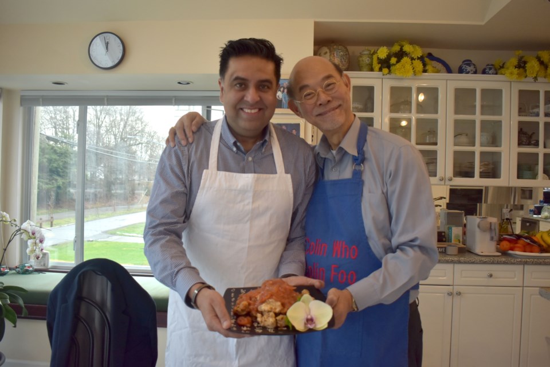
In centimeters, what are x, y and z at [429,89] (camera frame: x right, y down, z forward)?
(124, -75, 312)

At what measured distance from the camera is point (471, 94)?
3148 millimetres

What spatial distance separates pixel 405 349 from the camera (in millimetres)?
1296

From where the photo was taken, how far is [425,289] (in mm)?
2736

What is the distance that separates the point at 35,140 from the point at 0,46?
3.23 feet

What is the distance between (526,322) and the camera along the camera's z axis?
2721 millimetres

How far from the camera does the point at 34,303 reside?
294 cm

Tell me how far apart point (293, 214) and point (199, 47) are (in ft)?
6.41

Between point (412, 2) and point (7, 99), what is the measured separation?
3.65 metres

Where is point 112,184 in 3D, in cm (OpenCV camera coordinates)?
(-155, 1, 372)

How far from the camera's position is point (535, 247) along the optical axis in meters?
2.87

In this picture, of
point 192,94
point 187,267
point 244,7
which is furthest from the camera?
point 192,94

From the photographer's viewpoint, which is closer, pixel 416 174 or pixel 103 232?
pixel 416 174

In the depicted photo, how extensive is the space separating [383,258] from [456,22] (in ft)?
7.89

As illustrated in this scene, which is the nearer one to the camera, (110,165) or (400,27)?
(400,27)

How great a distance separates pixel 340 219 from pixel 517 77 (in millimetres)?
2596

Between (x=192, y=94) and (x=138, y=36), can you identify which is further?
(x=192, y=94)

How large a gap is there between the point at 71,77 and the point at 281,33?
5.60 feet

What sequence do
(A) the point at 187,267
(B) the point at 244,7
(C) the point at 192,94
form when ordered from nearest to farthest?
(A) the point at 187,267 < (B) the point at 244,7 < (C) the point at 192,94

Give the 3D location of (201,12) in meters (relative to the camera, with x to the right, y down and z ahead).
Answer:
(-0.54, -1.26, 2.87)

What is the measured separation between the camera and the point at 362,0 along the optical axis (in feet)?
9.09

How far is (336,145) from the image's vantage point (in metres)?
1.40

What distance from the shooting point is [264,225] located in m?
1.35
